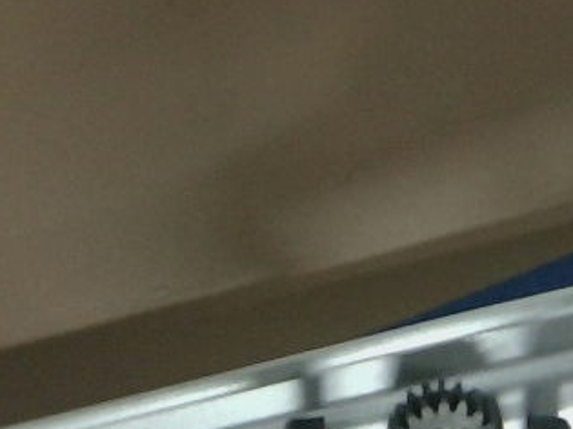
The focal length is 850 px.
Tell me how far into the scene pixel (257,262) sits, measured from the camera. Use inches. 6.2 inches
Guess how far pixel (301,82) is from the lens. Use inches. 5.9 inches
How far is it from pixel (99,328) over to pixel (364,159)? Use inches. 2.4 inches
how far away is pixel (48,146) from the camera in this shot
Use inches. 6.2 inches
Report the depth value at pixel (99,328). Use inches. 6.5 inches
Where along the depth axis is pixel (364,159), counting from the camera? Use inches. 5.9 inches
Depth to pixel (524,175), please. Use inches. 5.8 inches
